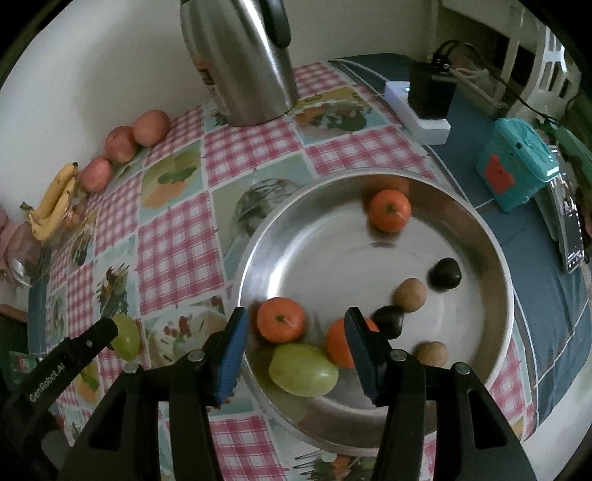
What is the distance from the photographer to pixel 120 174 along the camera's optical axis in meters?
0.334

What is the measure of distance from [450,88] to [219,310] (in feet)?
1.101

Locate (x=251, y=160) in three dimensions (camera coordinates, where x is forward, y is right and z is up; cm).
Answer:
(25.7, -5.3, 11.4)

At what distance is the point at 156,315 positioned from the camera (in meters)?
0.215

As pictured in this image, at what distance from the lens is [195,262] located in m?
0.226

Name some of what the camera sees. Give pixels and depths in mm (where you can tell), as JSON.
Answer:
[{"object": "steel bowl", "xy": [491, 243]}, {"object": "white charger", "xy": [430, 131], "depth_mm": 204}, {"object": "green fruit", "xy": [303, 370], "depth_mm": 140}]

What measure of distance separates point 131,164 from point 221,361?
45.0 centimetres

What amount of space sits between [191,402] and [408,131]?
0.321 metres

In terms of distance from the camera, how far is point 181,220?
250mm

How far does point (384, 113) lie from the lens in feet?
0.819

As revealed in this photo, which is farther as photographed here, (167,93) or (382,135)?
(167,93)

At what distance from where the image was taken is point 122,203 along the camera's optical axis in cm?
29.3

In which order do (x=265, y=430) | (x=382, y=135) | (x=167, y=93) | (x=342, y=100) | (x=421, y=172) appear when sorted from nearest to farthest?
(x=265, y=430)
(x=421, y=172)
(x=382, y=135)
(x=342, y=100)
(x=167, y=93)

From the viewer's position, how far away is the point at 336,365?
0.490ft

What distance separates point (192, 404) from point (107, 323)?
0.145m

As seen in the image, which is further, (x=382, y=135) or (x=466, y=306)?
(x=382, y=135)

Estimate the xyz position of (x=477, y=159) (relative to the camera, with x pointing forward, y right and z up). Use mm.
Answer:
(205, 238, 124)

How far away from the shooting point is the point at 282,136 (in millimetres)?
264
